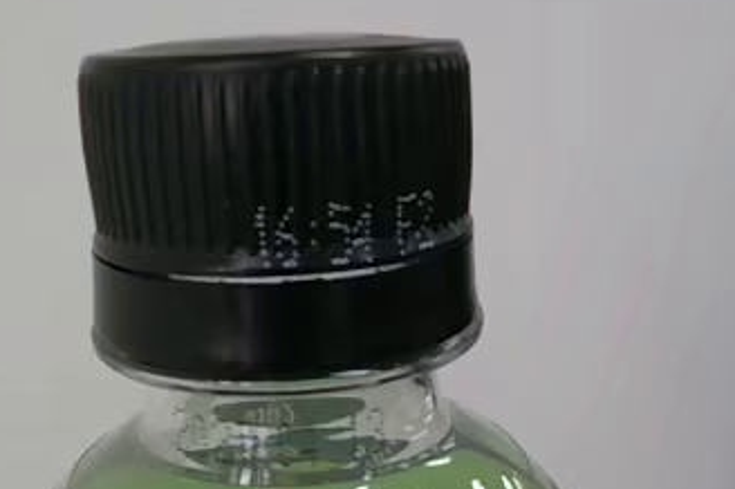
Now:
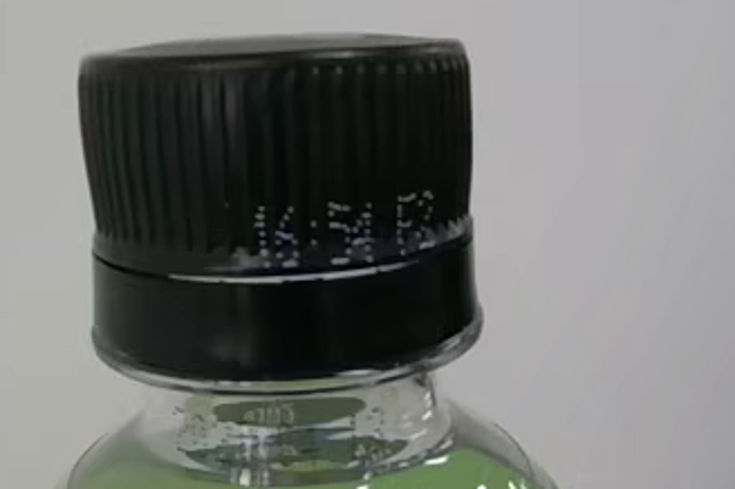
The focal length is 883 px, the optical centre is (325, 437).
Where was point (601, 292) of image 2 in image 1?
[566, 319]
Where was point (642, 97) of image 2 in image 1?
[595, 140]
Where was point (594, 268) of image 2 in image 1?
[558, 297]
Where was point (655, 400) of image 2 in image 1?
[622, 410]
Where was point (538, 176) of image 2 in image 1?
[502, 222]
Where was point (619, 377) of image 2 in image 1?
[586, 393]
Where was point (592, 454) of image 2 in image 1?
[564, 464]
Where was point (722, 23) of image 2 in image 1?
[669, 62]
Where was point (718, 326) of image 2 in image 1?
[679, 336]
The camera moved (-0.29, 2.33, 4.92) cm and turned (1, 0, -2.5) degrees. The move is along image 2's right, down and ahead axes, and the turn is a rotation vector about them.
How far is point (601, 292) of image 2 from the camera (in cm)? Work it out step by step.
Match in image 1: (566, 319)
Lens distortion: small
Corrected for the turn = (566, 319) rotated by (-1, 0, 2.5) degrees = (570, 345)
Shift in y = 345 - 292 = 53 px
Pixels from centre = 345 - 437 = -92 px
Depth = (focal length * move down - pixels from centre * move ahead) / shift = (883 * 2.33 - (-92) * 4.92) / 53 = (2057.39 - (-452.64)) / 53 = 2510.03 / 53 = 47.4 cm
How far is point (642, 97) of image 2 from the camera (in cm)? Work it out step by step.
Match in image 1: (595, 140)
Lens distortion: small
Corrected for the turn = (595, 140) rotated by (-1, 0, 2.5) degrees = (606, 169)
Shift in y = 169 - 97 = 72 px
Pixels from centre = 169 - 437 = -268 px
Depth = (focal length * move down - pixels from centre * move ahead) / shift = (883 * 2.33 - (-268) * 4.92) / 72 = (2057.39 - (-1318.56)) / 72 = 3375.95 / 72 = 46.9 cm
